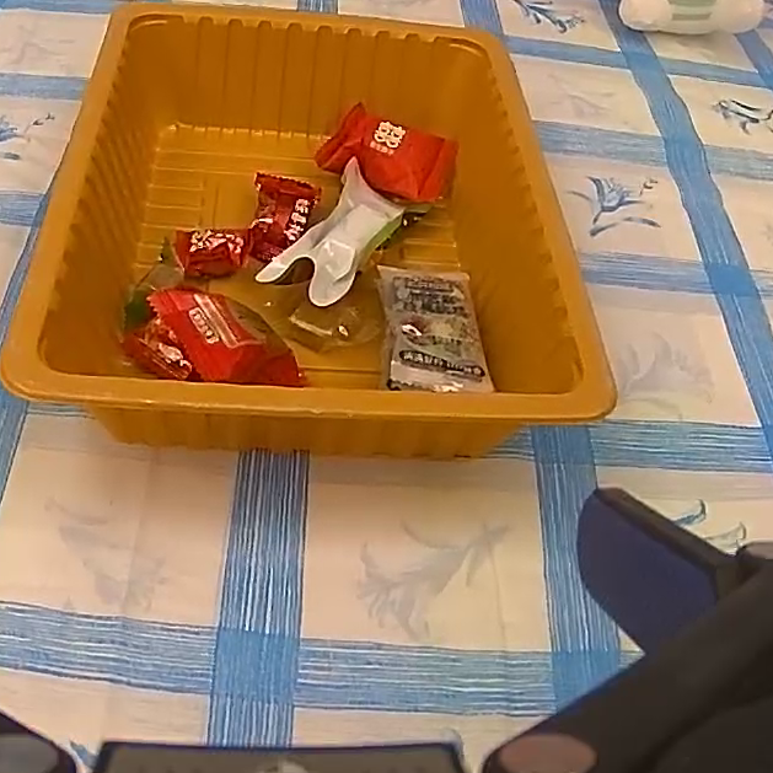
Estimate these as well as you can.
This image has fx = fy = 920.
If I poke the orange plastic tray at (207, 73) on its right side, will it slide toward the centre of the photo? no
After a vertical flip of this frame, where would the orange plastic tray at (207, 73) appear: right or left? left
